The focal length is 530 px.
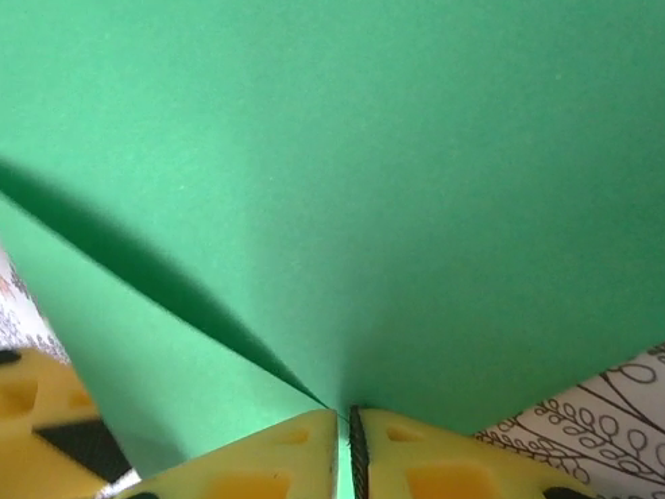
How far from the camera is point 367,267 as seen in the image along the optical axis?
0.241ft

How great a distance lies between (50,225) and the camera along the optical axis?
93 millimetres

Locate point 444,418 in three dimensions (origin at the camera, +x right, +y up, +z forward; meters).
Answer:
(0.017, -0.025, 0.078)

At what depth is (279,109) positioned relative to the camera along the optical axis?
69mm

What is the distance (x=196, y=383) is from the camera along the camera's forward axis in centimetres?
9.8

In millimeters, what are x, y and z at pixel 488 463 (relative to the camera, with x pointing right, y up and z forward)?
(21, -28, 70)

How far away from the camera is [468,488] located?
7.2cm

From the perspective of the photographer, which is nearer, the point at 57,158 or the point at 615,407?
the point at 615,407

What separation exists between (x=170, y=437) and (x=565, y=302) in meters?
0.084

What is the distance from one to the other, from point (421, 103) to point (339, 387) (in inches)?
1.96

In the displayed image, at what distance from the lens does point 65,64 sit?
79 mm

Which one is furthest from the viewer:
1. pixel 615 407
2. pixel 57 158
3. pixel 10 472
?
pixel 10 472

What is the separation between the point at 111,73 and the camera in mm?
77

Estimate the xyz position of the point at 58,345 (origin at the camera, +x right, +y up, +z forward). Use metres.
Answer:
(-0.108, -0.038, 0.211)

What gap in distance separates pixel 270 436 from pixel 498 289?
0.040 metres

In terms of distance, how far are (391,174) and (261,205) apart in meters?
0.022

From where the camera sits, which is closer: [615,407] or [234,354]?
[615,407]

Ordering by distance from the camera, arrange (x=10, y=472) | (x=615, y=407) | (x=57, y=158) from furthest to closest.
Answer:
(x=10, y=472), (x=57, y=158), (x=615, y=407)

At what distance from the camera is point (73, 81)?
0.261ft

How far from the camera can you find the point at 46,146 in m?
0.086

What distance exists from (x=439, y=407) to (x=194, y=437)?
5.3cm

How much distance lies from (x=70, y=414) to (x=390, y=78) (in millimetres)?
104

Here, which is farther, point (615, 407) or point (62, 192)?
point (62, 192)
